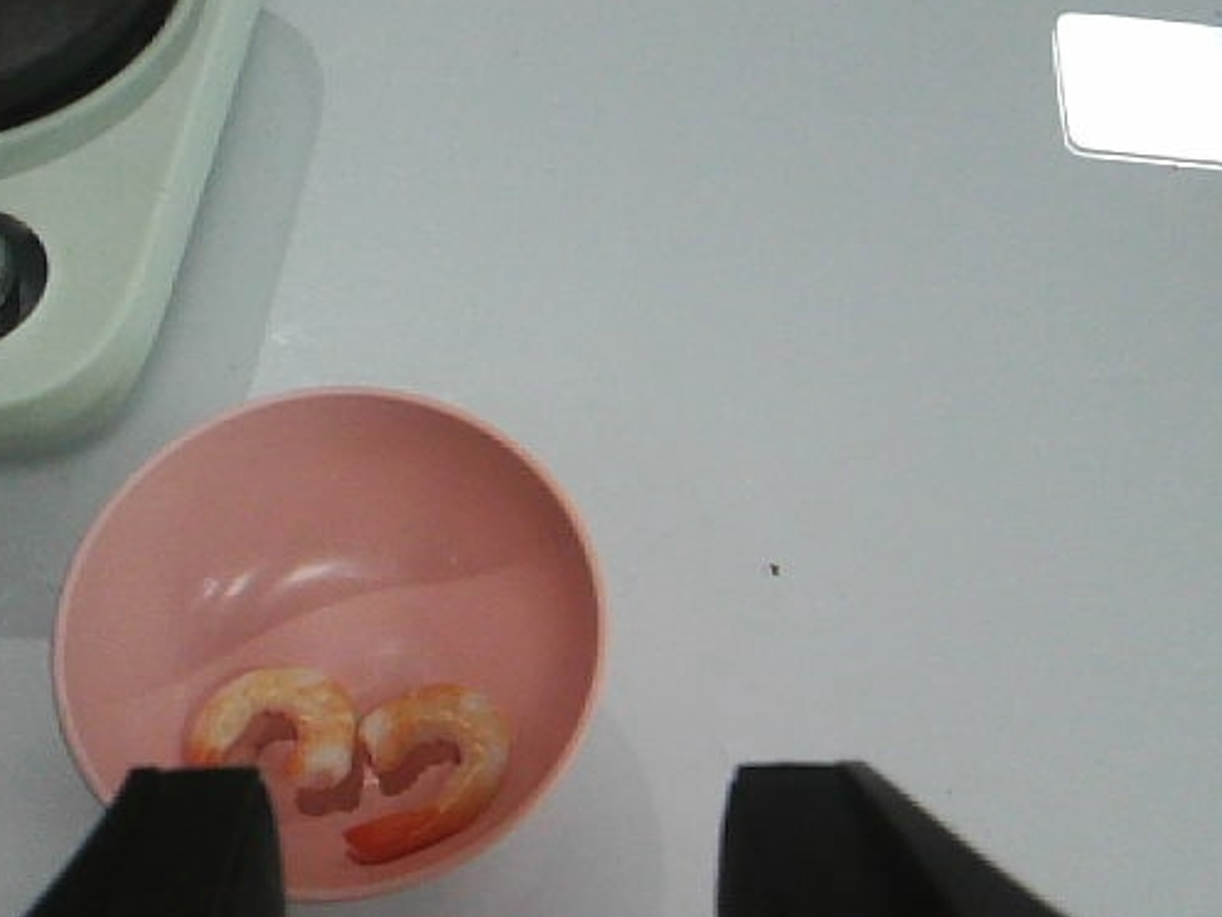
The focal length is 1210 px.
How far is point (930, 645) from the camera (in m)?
0.357
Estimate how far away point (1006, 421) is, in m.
0.393
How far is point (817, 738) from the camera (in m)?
0.345
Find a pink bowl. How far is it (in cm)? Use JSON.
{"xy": [362, 534], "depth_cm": 35.2}
